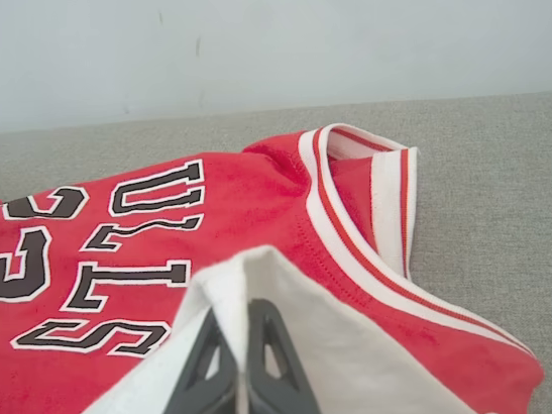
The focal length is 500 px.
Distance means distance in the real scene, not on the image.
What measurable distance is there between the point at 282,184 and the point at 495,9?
0.364 m

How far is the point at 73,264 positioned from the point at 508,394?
0.666 ft

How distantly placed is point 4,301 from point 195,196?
0.111 metres

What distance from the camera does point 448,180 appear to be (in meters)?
0.294

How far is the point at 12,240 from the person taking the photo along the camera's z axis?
0.267 metres

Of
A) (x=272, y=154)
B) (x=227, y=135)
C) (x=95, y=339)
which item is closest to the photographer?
(x=95, y=339)

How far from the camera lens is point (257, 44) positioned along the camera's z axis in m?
0.557

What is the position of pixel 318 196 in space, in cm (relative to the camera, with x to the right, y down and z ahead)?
(1.9, -0.4, 22.6)

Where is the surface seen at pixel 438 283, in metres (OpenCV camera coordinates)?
(0.076, 0.036, 0.233)

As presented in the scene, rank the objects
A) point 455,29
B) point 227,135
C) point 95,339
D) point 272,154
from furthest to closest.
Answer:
point 455,29 → point 227,135 → point 272,154 → point 95,339

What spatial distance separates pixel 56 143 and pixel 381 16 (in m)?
0.334

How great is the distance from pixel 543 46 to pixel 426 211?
329mm

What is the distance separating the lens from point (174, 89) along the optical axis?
23.97 inches

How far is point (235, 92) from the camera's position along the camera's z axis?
0.597 meters

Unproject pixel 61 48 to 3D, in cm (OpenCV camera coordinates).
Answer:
(-25.6, -18.7, 60.3)

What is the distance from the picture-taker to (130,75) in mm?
609

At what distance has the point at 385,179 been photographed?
23.9cm

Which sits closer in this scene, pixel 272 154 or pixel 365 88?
pixel 272 154

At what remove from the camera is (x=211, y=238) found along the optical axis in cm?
23.3

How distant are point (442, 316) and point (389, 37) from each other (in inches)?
15.94

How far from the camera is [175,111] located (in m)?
0.630

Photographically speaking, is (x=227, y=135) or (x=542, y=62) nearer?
(x=227, y=135)

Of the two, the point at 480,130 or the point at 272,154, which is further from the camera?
the point at 480,130
